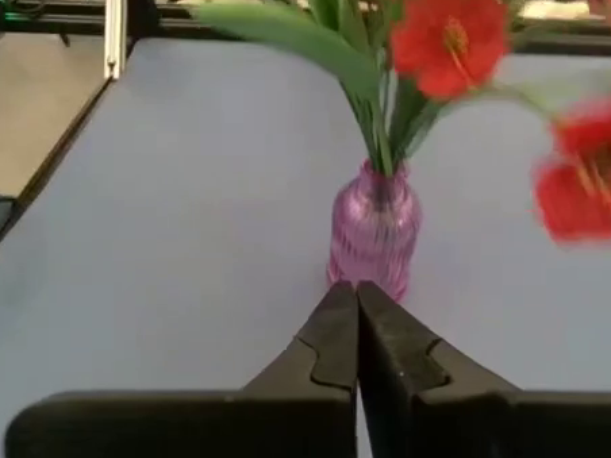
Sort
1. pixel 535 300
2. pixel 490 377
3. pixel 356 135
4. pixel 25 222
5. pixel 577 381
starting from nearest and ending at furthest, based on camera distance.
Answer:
pixel 490 377
pixel 577 381
pixel 535 300
pixel 25 222
pixel 356 135

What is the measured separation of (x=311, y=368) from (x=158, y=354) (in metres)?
0.283

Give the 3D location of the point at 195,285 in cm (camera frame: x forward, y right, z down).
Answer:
(35.4, -8.9, 4.6)

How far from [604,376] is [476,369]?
0.315 metres

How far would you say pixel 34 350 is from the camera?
31.7cm

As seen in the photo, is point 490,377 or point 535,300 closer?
point 490,377

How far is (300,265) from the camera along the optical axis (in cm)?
36.7

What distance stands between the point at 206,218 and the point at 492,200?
0.892 ft

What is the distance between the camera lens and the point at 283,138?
478 mm

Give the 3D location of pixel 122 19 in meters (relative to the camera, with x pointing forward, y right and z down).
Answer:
(0.557, -0.234, -0.267)

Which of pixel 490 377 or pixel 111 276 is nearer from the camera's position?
pixel 490 377

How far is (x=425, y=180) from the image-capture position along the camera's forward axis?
0.435 meters

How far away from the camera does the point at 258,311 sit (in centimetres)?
33.9

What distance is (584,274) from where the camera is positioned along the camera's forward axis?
0.359 metres

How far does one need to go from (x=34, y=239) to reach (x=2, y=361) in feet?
0.371

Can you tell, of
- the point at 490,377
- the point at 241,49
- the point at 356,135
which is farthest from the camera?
the point at 241,49

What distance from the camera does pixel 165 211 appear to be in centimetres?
40.8

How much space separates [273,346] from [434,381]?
271 millimetres

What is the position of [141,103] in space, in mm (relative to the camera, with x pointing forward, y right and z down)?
(521, -195, -150)

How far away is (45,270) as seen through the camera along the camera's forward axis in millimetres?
363

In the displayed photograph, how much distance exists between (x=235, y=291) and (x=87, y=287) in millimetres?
120

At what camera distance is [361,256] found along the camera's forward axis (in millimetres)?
286
